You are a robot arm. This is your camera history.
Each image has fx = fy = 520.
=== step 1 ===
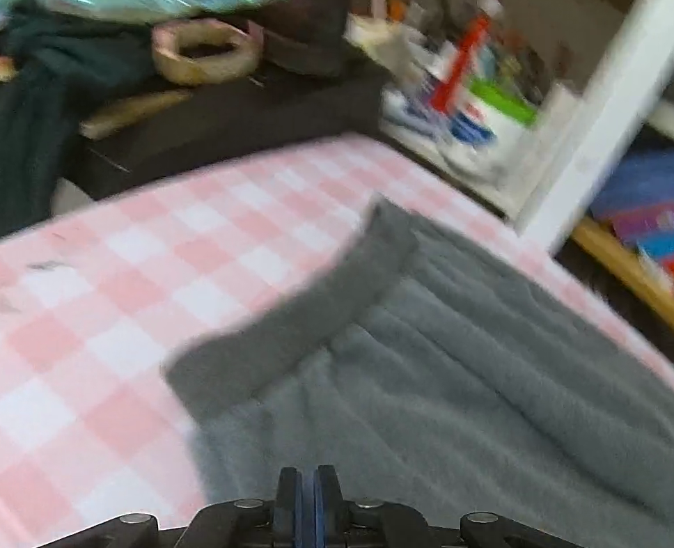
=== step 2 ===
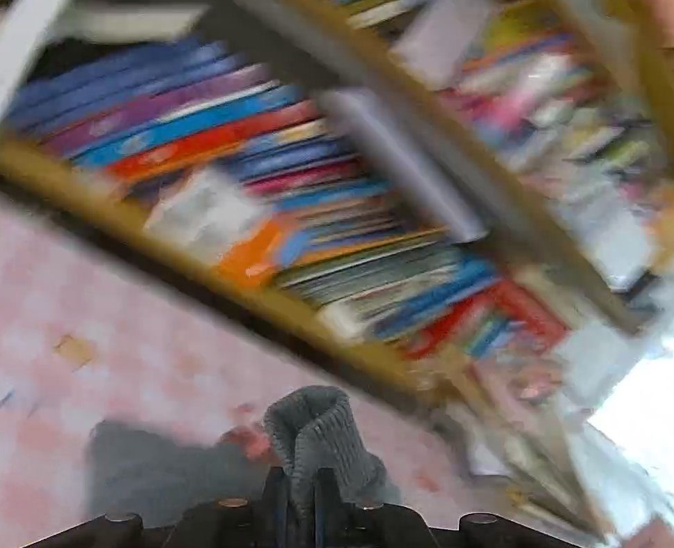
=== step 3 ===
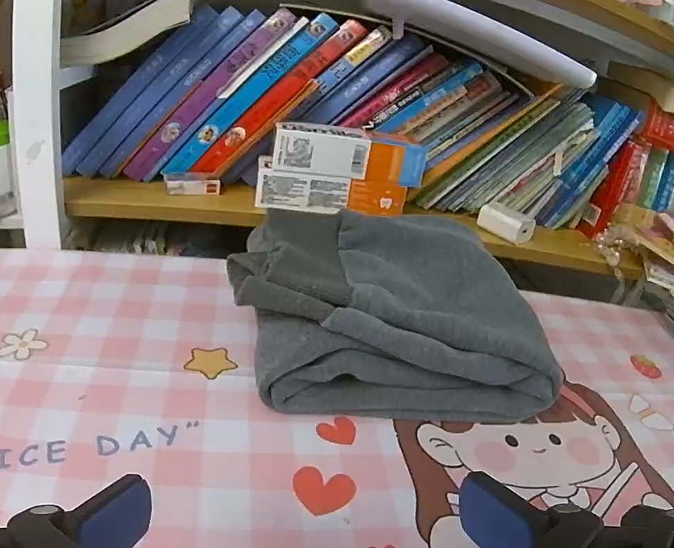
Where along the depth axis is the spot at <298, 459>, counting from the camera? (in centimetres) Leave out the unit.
27.2
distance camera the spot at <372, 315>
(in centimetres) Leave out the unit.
29.8
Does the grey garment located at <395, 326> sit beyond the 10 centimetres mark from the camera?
yes
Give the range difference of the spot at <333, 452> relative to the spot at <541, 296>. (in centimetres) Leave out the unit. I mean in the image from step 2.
-62.3
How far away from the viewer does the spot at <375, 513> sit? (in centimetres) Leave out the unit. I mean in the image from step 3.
24.7
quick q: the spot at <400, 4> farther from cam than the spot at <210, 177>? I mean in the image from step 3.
no
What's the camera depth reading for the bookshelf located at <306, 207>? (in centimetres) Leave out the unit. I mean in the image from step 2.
58.5
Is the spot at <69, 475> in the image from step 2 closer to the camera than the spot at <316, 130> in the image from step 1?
yes
